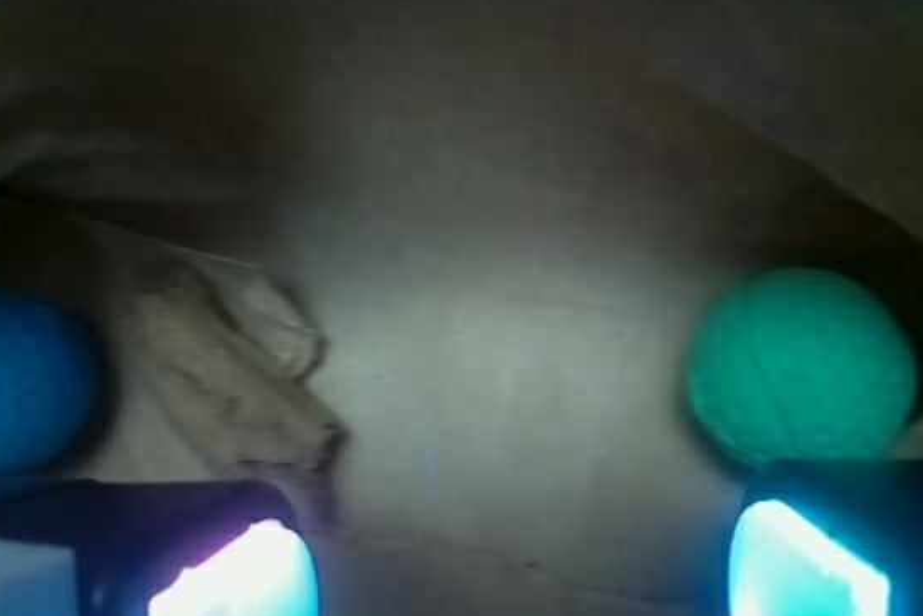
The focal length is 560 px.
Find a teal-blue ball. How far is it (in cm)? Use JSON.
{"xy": [31, 384], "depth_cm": 10.5}
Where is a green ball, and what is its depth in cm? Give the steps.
Location: (801, 367)
Endpoints: (682, 371), (917, 358)
Apparent size = √((917 − 682)² + (371 − 358)²) = 235 px
Actual size ≈ 4.1 cm
Depth = focal length × actual size / apparent size = 560 × 4.1 / 235 = 9.8 cm
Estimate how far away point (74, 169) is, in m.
0.130
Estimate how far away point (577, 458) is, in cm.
12.7
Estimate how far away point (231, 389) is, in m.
0.112
